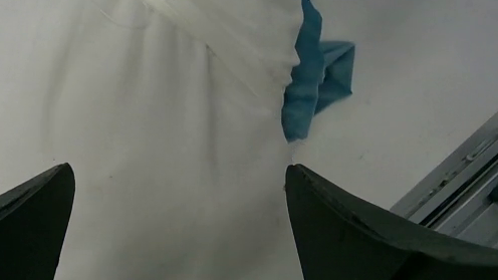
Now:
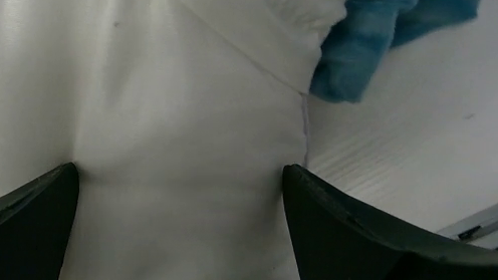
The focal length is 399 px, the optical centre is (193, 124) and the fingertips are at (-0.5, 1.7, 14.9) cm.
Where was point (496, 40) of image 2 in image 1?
[363, 109]
